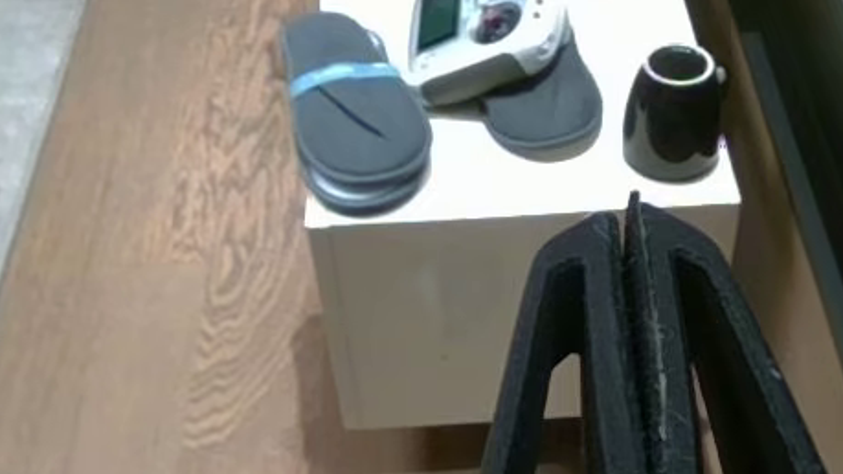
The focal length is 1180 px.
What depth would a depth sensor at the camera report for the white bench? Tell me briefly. Roughly 43.7 inches.
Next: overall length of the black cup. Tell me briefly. I make the black cup about 4.8 inches.
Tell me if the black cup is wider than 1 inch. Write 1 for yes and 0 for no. 1
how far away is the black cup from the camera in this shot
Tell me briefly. It's about 40.1 inches away.
